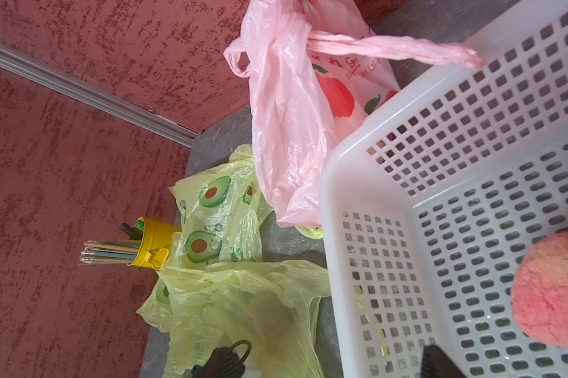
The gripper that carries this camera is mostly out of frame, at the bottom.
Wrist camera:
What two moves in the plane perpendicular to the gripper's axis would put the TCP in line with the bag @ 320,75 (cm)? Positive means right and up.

[-0.4, 7.2]

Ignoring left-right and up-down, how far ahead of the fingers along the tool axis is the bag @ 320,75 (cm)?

19.7

